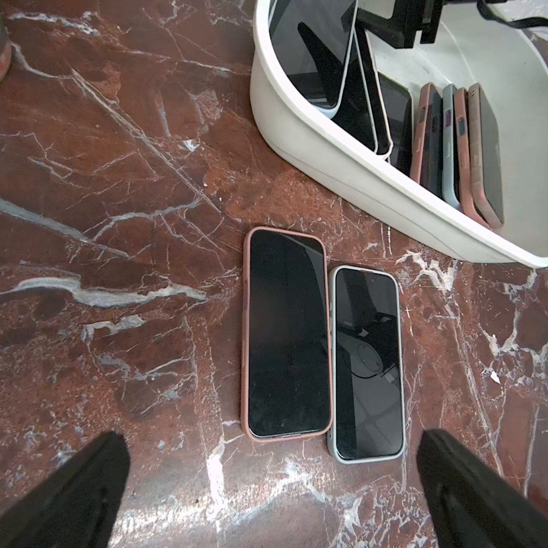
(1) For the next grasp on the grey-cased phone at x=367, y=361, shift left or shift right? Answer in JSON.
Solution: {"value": "right"}
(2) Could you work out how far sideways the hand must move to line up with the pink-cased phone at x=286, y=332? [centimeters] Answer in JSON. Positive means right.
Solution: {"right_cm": 1.2}
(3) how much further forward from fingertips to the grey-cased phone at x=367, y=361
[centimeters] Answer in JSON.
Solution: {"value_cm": 14.1}
